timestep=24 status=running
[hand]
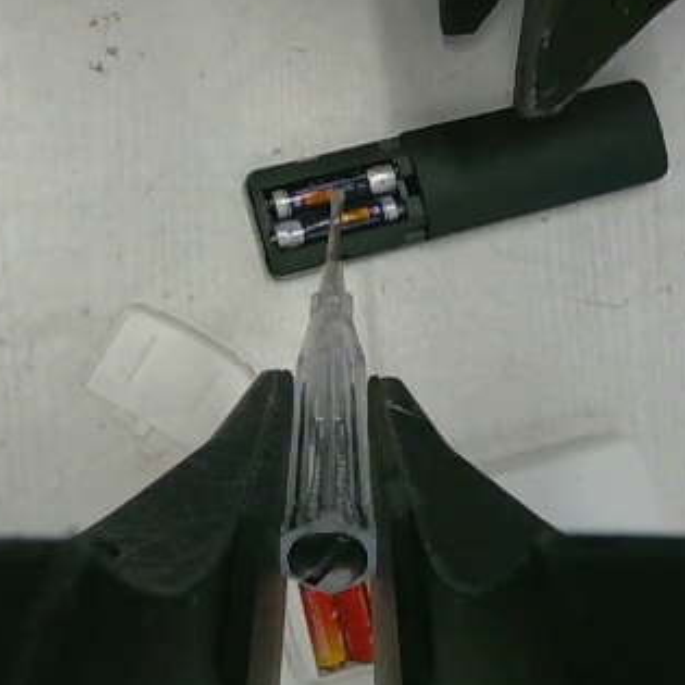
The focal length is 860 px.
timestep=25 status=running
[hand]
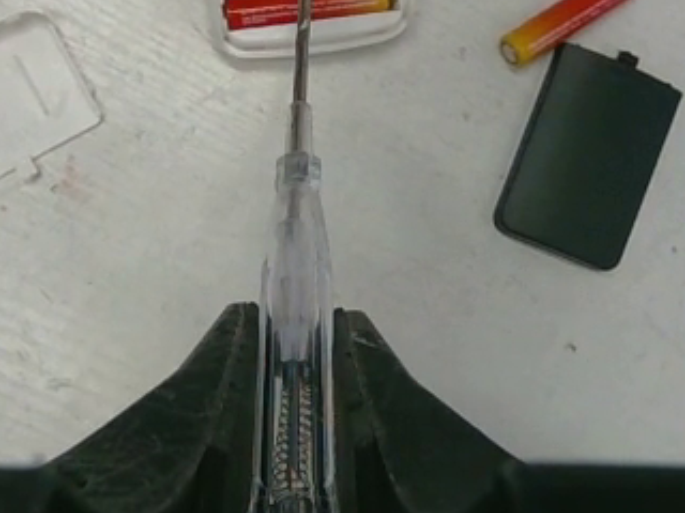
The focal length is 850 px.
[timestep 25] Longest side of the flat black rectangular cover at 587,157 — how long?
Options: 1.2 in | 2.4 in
2.4 in
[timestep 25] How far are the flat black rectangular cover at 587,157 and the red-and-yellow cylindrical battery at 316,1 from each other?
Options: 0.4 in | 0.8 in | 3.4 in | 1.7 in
3.4 in
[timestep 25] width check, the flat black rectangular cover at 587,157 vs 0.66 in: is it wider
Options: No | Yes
Yes
